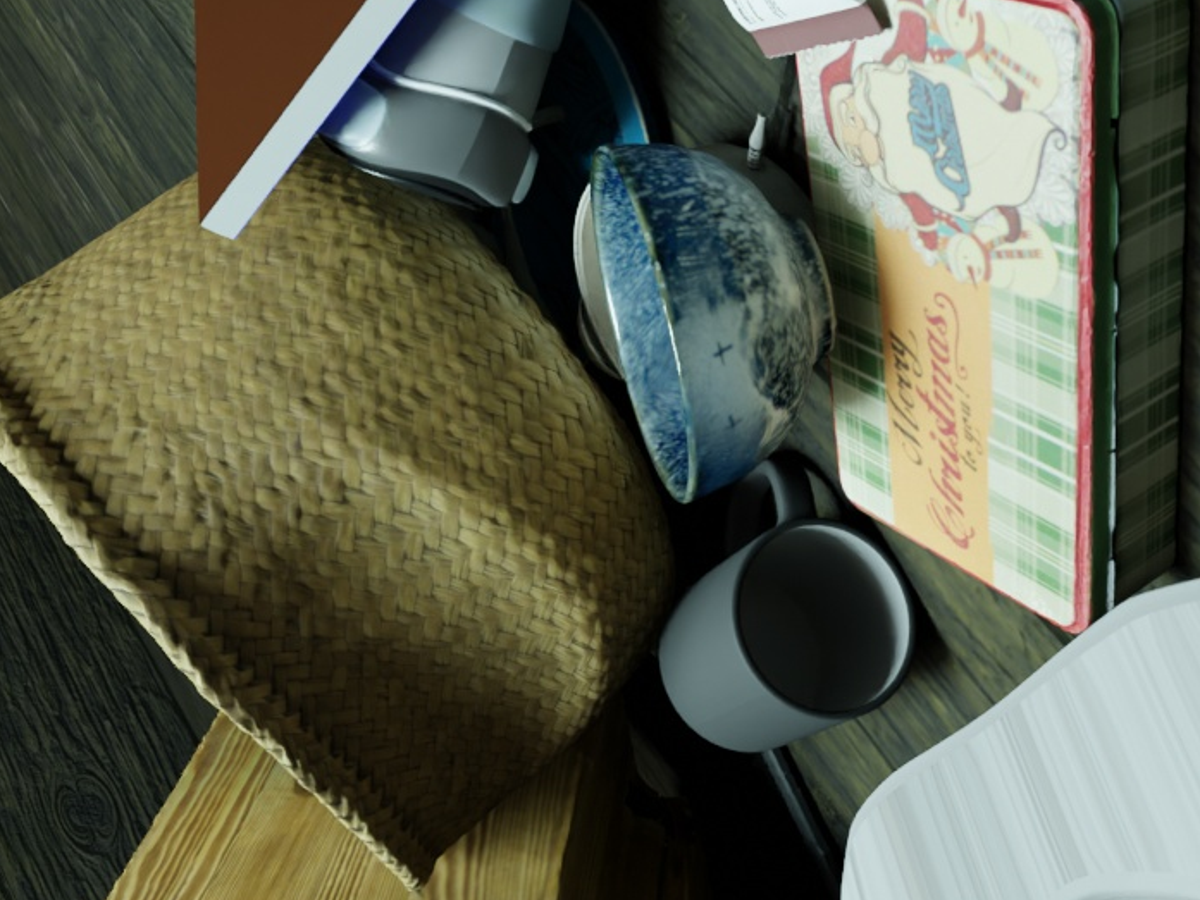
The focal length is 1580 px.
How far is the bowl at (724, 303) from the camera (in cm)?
50.2
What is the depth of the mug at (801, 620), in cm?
64.6
